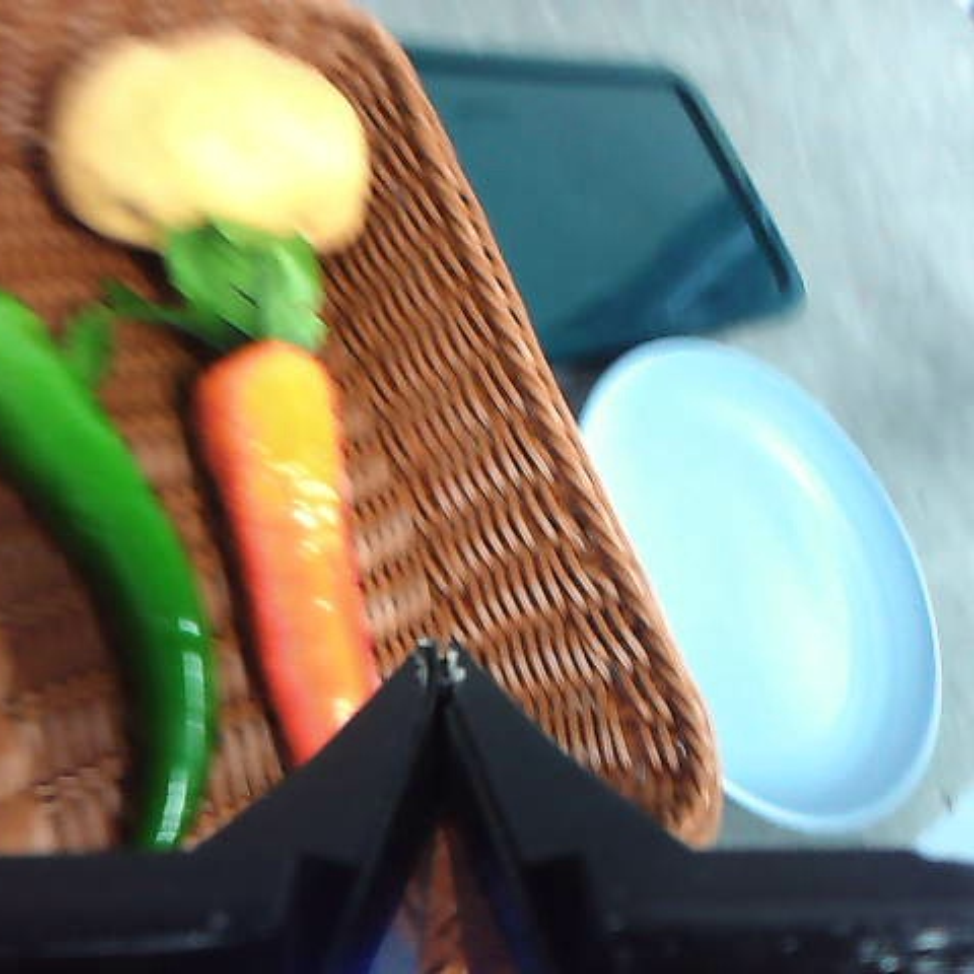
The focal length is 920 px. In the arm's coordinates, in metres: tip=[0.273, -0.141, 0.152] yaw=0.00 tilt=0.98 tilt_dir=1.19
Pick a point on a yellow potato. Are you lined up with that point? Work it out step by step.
Yellow potato: at (212, 132)
Going straight down, the gripper lands at: (204, 815)
Offset right in the image ≈ -0.035 m
Offset up in the image ≈ 0.165 m
Image right, in the arm's axes = (cos(yaw), sin(yaw)) = (cos(0.00), sin(0.00)) = (1.000, 0.000)
Image up, in the arm's axes = (-sin(yaw), cos(yaw)) = (0.000, 1.000)
Move = offset right · image right + offset up · image up = -0.035 · (1.000, 0.000) + 0.165 · (0.000, 1.000) = (-0.035, 0.165) m
Target = tip + move = (0.273, -0.141) + (-0.035, 0.165) = (0.238, 0.024) m
Length of the move = √((-0.035)² + 0.165²) = 0.169 m
Lined up (within 0.02 m)? 0.169 ≥ 0.02, so no
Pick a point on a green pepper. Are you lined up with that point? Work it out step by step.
Green pepper: at (82, 518)
Going straight down, the gripper lands at: (204, 815)
Offset right in the image ≈ -0.043 m
Offset up in the image ≈ 0.063 m
Image right, in the arm's axes = (cos(yaw), sin(yaw)) = (cos(0.00), sin(0.00)) = (1.000, 0.000)
Image up, in the arm's axes = (-sin(yaw), cos(yaw)) = (0.000, 1.000)
Move = offset right · image right + offset up · image up = -0.043 · (1.000, 0.000) + 0.063 · (0.000, 1.000) = (-0.043, 0.063) m
Target = tip + move = (0.273, -0.141) + (-0.043, 0.063) = (0.230, -0.078) m
Length of the move = √((-0.043)² + 0.063²) = 0.076 m
Lined up (within 0.02 m)? 0.076 ≥ 0.02, so no
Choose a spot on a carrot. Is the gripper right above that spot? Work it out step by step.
Carrot: at (285, 536)
Going straight down, the gripper lands at: (204, 815)
Offset right in the image ≈ 0.008 m
Offset up in the image ≈ 0.069 m
Image right, in the arm's axes = (cos(yaw), sin(yaw)) = (cos(0.00), sin(0.00)) = (1.000, 0.000)
Image up, in the arm's axes = (-sin(yaw), cos(yaw)) = (0.000, 1.000)
Move = offset right · image right + offset up · image up = 0.008 · (1.000, 0.000) + 0.069 · (0.000, 1.000) = (0.008, 0.069) m
Target = tip + move = (0.273, -0.141) + (0.008, 0.069) = (0.281, -0.072) m
Length of the move = √(0.008² + 0.069²) = 0.069 m
Lined up (within 0.02 m)? 0.069 ≥ 0.02, so no
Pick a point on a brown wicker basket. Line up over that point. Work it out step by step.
Brown wicker basket: at (526, 510)
Going straight down, the gripper lands at: (204, 815)
Offset right in the image ≈ 0.081 m
Offset up in the image ≈ 0.093 m
Image right, in the arm's axes = (cos(yaw), sin(yaw)) = (cos(0.00), sin(0.00)) = (1.000, 0.000)
Image up, in the arm's axes = (-sin(yaw), cos(yaw)) = (0.000, 1.000)
Move = offset right · image right + offset up · image up = 0.081 · (1.000, 0.000) + 0.093 · (0.000, 1.000) = (0.081, 0.093) m
Target = tip + move = (0.273, -0.141) + (0.081, 0.093) = (0.354, -0.048) m
Length of the move = √(0.081² + 0.093²) = 0.123 m
Lined up already (within 0.02 m)? 0.123 ≥ 0.02, so no
